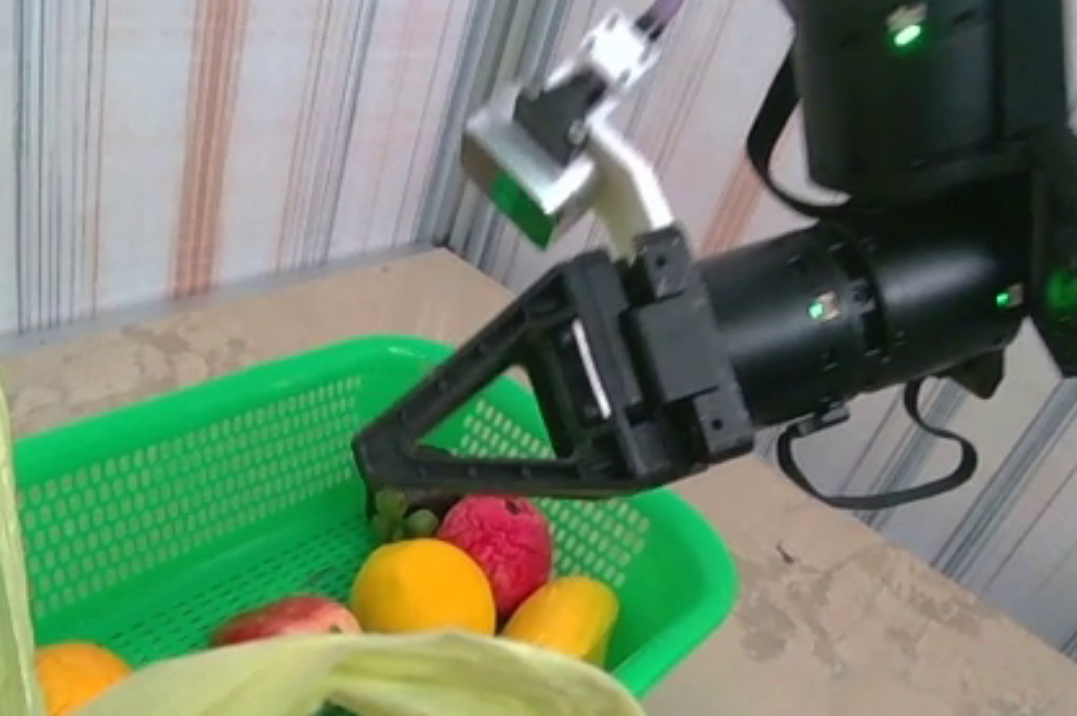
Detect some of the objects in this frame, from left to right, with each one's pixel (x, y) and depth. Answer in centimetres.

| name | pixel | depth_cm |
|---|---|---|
| red apple | [297, 614] | 46.4 |
| orange fruit | [416, 585] | 49.4 |
| red fruit | [508, 537] | 54.3 |
| yellow mango | [575, 616] | 52.4 |

